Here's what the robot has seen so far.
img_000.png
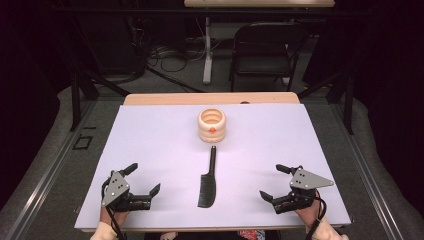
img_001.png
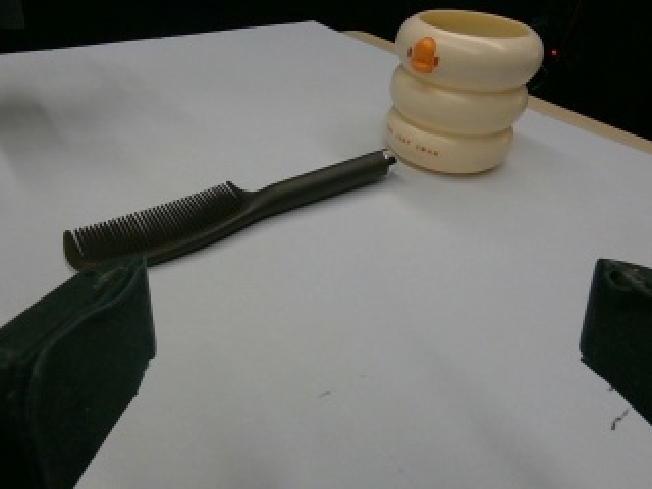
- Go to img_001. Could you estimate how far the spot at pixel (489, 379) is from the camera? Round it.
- About 0.20 metres.
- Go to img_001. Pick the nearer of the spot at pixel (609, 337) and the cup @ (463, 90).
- The spot at pixel (609, 337).
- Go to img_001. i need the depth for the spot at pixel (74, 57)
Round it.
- About 0.50 metres.
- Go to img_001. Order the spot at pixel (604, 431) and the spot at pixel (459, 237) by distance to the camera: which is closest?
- The spot at pixel (604, 431).
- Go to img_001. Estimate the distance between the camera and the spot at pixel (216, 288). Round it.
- About 0.23 metres.
